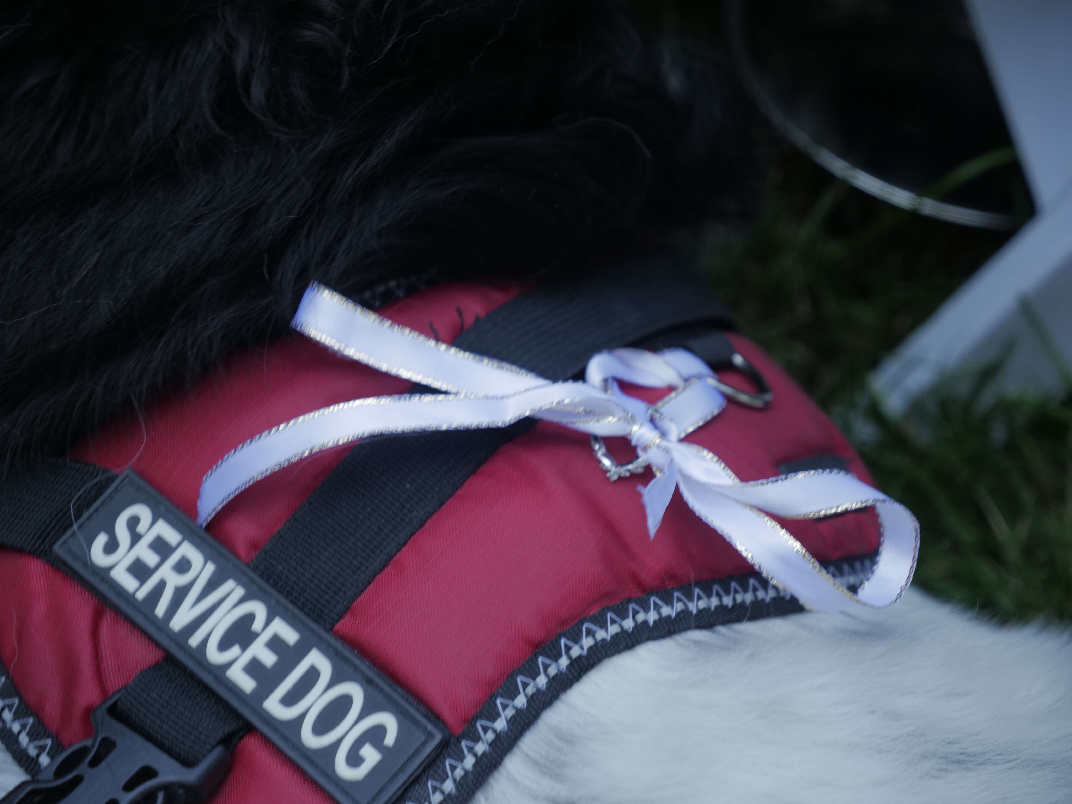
A string stretched from the metal d-ring at column 753, row 376 to the white ribbon at column 594, row 417 would measure 0.081 m.
Seen from the camera, the point at column 585, row 88 lies at a depth of 0.423 m.
The metal d-ring at column 753, row 376 sits 0.444 m from the camera.
Looking through the camera, the white ribbon is about 0.384 m away.
From where the picture was taken, the black webbing strap at column 447, row 461 is about 0.377 m away.
Between the point at column 180, row 42 and the point at column 743, row 179, the more distant from the lens is the point at column 743, row 179.
